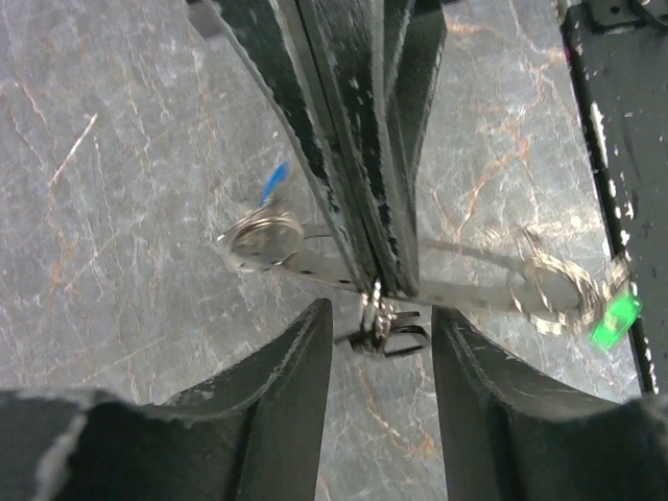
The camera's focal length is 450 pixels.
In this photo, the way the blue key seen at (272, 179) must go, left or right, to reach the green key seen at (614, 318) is right.
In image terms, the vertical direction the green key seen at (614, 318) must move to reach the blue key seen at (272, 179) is up.
